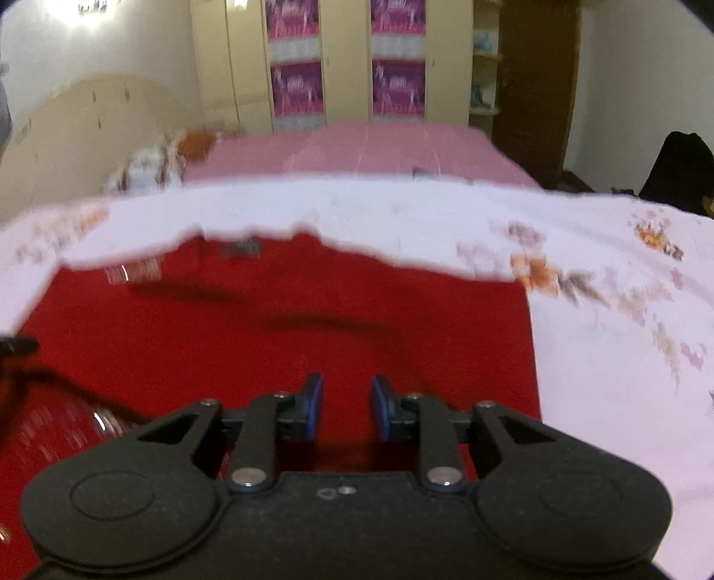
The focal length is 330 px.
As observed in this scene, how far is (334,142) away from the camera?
1.419 meters

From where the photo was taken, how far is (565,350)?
0.195 meters

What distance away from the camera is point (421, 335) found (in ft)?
0.620

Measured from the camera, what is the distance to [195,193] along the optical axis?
1.404 feet

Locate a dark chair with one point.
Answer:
(678, 170)

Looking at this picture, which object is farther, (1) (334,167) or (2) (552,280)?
(1) (334,167)

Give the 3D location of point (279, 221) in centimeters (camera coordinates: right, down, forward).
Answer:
(-7.4, -8.7, 33.8)

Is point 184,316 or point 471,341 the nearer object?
point 471,341

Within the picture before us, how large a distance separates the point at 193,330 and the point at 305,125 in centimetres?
251.8

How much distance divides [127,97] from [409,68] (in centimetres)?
187.8

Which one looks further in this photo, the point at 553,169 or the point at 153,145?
the point at 553,169

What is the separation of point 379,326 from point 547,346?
12.1 centimetres

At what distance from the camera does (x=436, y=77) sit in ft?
6.377

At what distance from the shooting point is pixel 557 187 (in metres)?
2.456

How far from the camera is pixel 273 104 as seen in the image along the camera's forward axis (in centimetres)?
217.0

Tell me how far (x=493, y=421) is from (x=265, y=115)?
2.715 metres

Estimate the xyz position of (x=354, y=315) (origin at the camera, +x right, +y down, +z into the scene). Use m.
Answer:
(0.003, 0.007, 0.203)

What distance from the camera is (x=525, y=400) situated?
0.152m
